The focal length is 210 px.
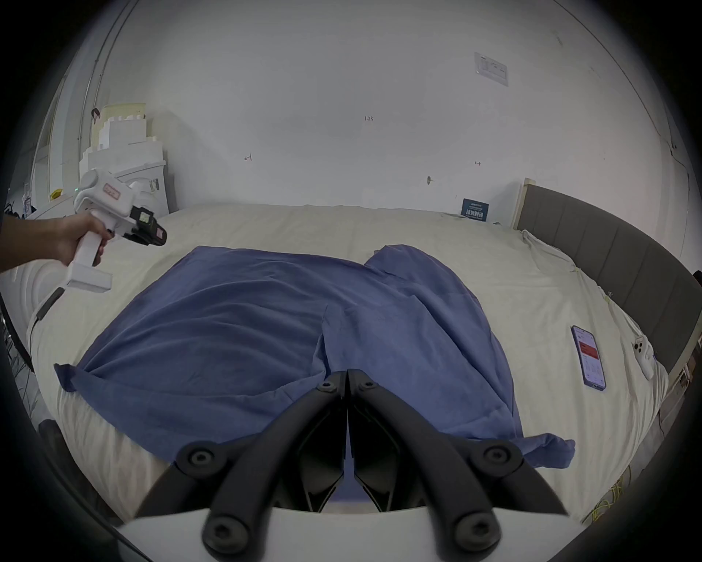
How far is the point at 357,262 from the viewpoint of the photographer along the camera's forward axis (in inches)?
17.31

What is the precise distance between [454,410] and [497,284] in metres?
0.343

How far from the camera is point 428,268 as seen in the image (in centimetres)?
40.8

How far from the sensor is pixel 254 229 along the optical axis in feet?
1.943

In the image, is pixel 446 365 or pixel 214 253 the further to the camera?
pixel 214 253

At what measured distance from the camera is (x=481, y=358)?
8.83 inches

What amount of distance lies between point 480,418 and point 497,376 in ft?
0.217

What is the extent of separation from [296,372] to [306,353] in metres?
0.029

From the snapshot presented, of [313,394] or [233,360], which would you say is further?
[233,360]

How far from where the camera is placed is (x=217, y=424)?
0.471 ft

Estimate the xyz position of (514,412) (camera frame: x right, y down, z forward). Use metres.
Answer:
(0.183, 0.147, 0.154)

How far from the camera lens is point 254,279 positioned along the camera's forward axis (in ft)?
1.143

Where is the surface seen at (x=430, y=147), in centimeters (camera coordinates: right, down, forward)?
(40.4, -68.2, 86.7)

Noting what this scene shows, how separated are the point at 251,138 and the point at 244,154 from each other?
0.101 metres

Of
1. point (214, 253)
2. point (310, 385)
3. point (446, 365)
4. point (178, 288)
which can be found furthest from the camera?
point (214, 253)

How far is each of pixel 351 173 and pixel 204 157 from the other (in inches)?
35.95

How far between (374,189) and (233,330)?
969mm

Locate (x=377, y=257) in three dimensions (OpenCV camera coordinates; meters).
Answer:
(0.055, -0.051, 0.427)

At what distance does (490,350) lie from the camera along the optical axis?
23.2cm

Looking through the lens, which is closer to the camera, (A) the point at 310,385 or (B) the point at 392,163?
(A) the point at 310,385

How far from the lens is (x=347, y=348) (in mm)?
242

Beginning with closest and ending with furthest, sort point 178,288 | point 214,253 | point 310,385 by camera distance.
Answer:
point 310,385 → point 178,288 → point 214,253

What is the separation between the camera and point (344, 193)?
101.7 cm
